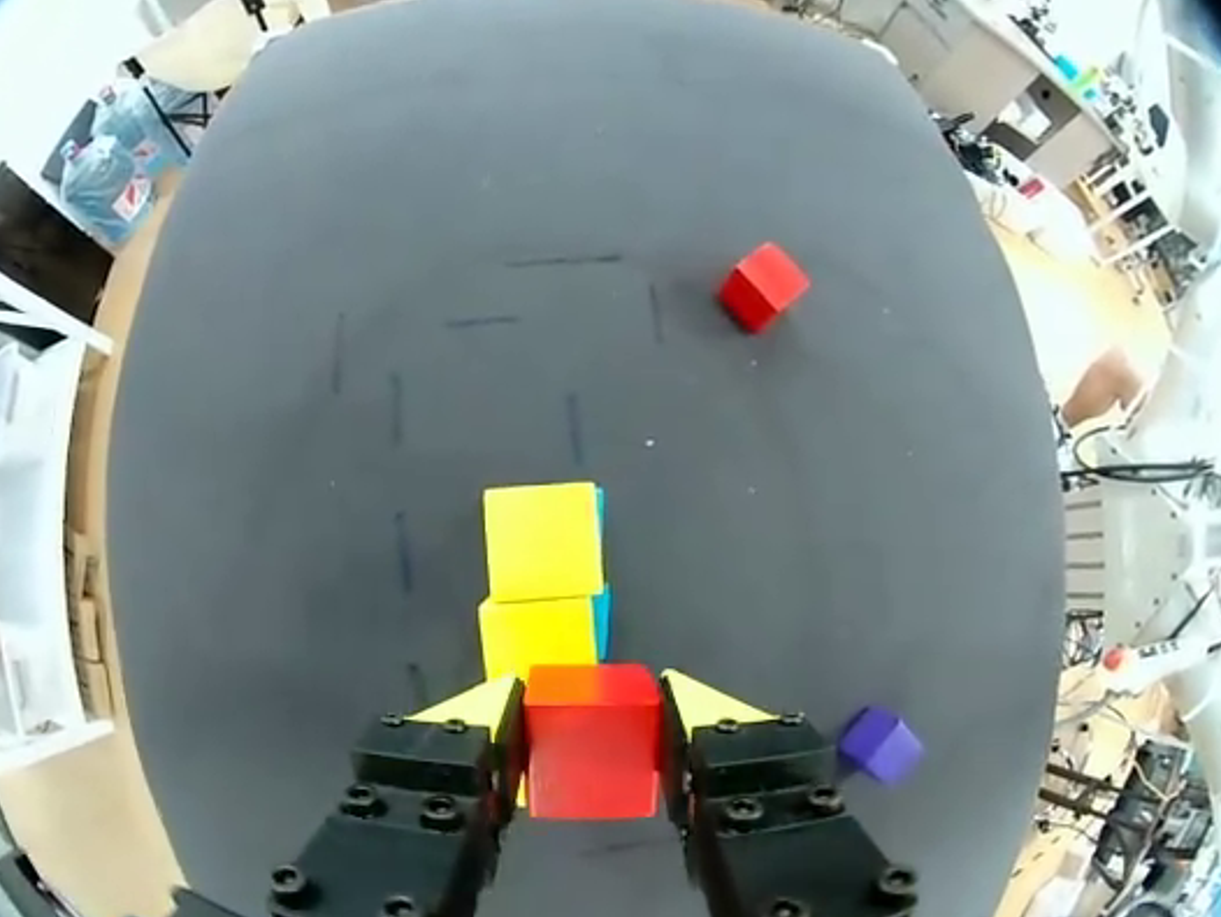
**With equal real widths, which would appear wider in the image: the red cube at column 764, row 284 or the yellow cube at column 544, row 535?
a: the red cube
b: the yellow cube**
b

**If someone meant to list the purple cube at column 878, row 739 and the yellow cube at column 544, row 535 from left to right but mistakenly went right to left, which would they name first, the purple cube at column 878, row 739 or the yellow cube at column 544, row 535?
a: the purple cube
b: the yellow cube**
a

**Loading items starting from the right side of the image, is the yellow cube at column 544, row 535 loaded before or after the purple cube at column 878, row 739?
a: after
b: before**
a

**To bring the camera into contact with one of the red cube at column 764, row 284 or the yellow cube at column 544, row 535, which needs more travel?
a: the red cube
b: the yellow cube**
a

